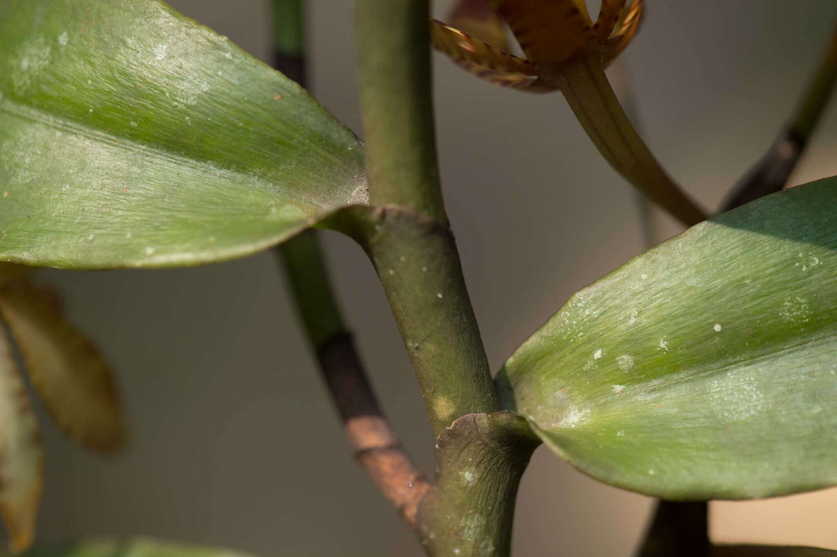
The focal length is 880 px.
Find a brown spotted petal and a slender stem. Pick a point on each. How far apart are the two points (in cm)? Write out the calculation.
Brown spotted petal: at (485, 59), depth: about 17.1 cm
Slender stem: at (619, 135), depth: about 17.6 cm
Offset in the image plane: about 3.1 cm
Depth offset = 17.6 - 17.1 = 0.5 cm
Distance = sqrt(offset in the image plane^2 + depth offset^2) = sqrt(3.1^2 + 0.5^2) = 3.1 cm
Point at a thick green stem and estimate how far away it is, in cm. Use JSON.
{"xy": [428, 308], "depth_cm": 15.0}
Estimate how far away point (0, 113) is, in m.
0.165
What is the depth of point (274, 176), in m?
0.156
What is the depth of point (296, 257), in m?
0.239
